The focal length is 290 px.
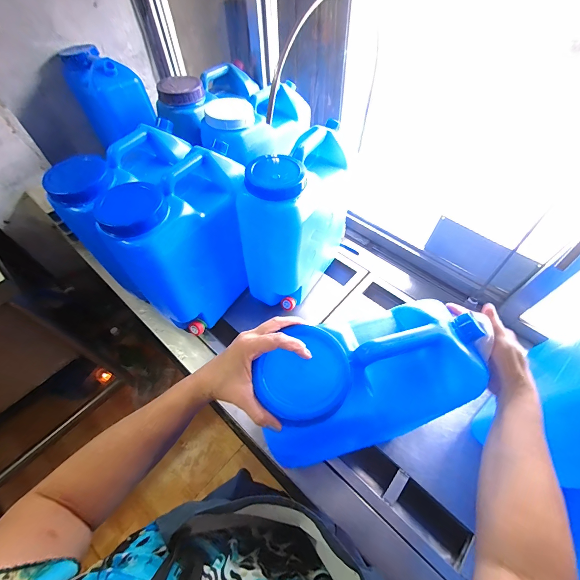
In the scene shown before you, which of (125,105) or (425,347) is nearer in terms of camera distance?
(425,347)

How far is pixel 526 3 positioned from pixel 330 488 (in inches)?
53.82

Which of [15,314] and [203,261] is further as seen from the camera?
[15,314]

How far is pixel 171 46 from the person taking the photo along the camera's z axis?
4.075ft

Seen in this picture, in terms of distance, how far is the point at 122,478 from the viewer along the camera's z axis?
13.05 inches

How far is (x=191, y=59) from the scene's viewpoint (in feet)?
4.450

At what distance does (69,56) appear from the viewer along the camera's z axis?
3.338ft

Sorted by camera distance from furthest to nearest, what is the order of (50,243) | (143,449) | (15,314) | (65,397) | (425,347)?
(65,397) → (50,243) → (15,314) → (425,347) → (143,449)

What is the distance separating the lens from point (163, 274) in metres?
0.603

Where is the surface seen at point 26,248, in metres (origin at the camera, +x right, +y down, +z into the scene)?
(-1.020, -0.163, 1.142)

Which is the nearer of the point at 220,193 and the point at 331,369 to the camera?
the point at 331,369

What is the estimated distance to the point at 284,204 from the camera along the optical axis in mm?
574

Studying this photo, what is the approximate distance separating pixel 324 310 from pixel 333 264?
0.184 m

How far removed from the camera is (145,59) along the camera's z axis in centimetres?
126.5

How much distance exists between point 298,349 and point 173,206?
15.81 inches

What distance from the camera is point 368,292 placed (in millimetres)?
944

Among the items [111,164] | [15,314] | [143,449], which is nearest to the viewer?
[143,449]

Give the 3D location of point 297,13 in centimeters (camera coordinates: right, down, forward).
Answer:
(2.7, -106.7, 113.8)

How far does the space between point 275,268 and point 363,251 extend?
1.457 ft

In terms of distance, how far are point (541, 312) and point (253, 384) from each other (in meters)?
1.520

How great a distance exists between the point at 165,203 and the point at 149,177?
0.688 feet

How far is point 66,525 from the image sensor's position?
0.894 ft

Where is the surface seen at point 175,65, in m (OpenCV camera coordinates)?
(-0.501, -0.984, 1.289)
